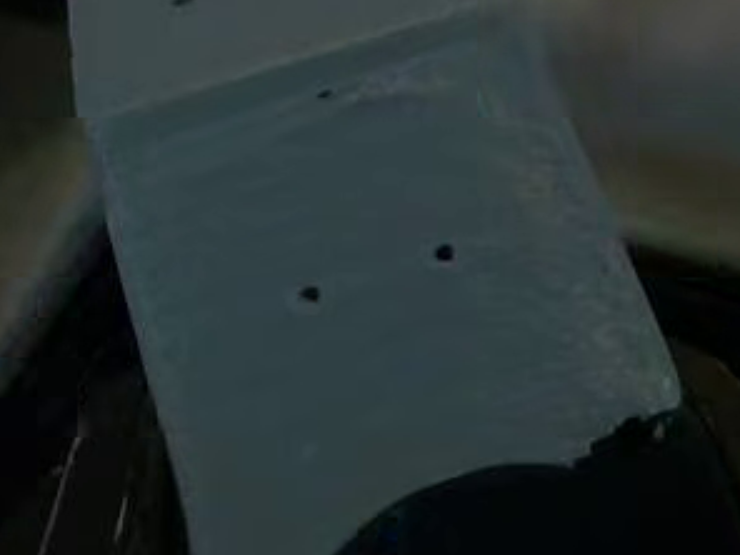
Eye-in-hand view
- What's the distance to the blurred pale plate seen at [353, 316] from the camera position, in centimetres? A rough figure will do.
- 9 cm
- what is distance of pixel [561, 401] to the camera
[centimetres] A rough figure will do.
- 8 cm
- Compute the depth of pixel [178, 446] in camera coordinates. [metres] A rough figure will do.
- 0.08 m
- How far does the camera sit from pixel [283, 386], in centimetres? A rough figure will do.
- 8 cm
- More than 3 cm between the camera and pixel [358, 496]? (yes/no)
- yes
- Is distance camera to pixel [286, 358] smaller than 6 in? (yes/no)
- yes
